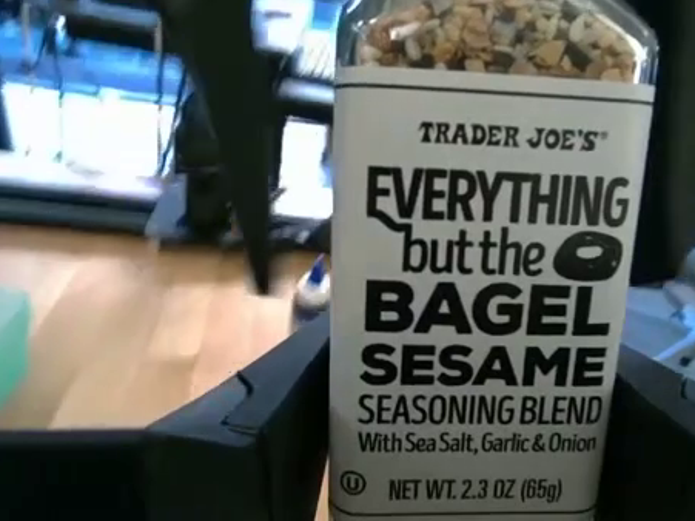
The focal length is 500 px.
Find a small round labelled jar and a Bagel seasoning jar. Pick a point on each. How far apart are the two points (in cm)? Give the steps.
Small round labelled jar: pixel (530, 20), depth ≈ 6.3 cm
Bagel seasoning jar: pixel (492, 110), depth ≈ 6.4 cm
Offset in the image plane ≈ 1.2 cm
Depth offset = 6.4 - 6.3 = 0.1 cm
Distance = √(offset in the image plane² + depth offset²) = √(1.2² + 0.1²) = 1.2 cm
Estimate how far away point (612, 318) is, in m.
0.072
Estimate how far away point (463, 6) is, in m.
0.063
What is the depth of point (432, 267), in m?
0.068
